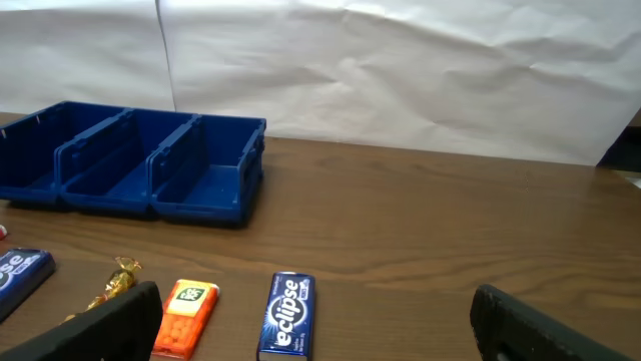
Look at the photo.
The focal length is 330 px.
Q1. Which direction, right or left, would you tug the gold candy at (114, 281) to get it farther from the middle of the image?
A1. left

Q2. With the picture turned half a revolution, where would the gripper lie relative to the gold candy at (114, 281), right or left?
A2. left

